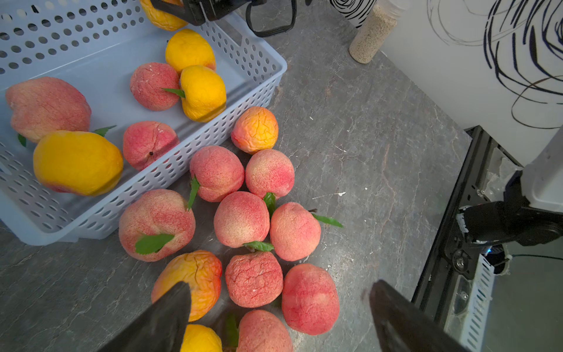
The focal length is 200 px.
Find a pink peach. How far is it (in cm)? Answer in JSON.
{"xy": [157, 215], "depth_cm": 20.2}
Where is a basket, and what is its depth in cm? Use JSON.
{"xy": [83, 42], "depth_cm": 29.1}
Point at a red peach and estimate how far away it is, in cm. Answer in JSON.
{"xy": [149, 137], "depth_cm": 23.6}
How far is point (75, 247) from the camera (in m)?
0.228
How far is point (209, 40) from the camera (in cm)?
36.9
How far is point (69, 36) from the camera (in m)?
0.276
